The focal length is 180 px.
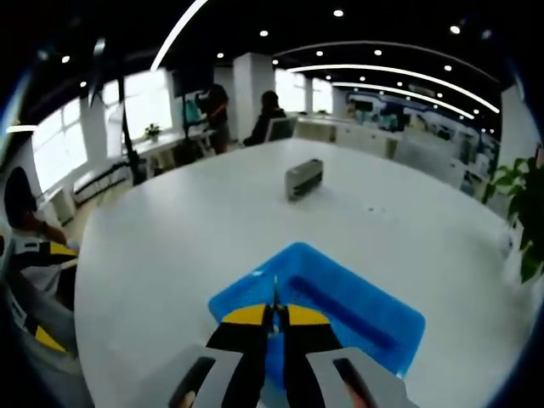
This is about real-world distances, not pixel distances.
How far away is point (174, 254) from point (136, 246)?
0.345ft

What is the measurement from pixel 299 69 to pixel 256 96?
223.4 centimetres

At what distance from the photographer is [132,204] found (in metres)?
0.413

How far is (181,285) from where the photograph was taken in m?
0.208

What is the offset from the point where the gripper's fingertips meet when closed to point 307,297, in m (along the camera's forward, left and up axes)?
(0.068, -0.034, -0.033)

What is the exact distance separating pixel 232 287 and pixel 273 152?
26.94 inches

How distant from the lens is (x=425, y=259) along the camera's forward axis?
0.723 feet

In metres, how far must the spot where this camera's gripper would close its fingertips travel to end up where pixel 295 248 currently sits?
0.076

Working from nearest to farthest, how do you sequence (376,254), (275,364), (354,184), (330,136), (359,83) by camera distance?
(275,364) → (376,254) → (354,184) → (330,136) → (359,83)

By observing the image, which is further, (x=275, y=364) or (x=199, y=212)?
(x=199, y=212)

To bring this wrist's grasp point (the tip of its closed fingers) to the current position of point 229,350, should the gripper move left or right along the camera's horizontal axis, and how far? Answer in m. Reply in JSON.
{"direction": "left", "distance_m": 0.022}

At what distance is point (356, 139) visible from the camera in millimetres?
2185

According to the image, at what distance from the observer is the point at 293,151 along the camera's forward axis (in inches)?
29.78

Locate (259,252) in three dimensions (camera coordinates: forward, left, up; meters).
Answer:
(0.262, 0.022, -0.055)

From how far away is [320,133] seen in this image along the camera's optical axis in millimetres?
3230

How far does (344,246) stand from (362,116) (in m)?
5.426

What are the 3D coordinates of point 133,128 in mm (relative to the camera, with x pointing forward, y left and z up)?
(2593, 3021, 1865)

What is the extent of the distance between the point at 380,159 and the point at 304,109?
18.382 feet

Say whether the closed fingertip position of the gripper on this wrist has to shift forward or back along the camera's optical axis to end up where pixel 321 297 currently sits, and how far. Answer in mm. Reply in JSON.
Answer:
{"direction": "forward", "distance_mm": 63}

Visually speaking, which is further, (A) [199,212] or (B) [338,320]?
(A) [199,212]

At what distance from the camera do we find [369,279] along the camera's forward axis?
209 millimetres

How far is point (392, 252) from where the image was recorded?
0.246 m

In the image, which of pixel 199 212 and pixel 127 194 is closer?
pixel 199 212

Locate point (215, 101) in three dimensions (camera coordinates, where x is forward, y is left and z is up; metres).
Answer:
(1.828, 0.740, 1.434)

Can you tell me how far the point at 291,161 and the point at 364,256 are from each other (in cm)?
46.7

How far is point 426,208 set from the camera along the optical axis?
0.352 meters

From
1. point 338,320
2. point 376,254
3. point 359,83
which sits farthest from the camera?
point 359,83
